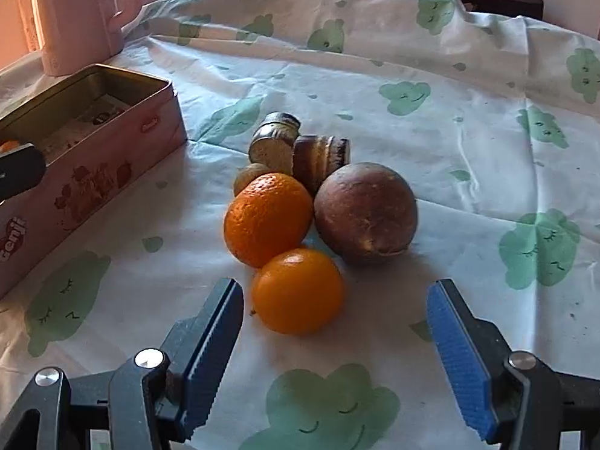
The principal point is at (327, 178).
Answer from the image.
Prompt: position of the pink jug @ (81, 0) wrt camera, x right, y down, z forward, units meters?
Response: -0.340, -0.256, 0.368

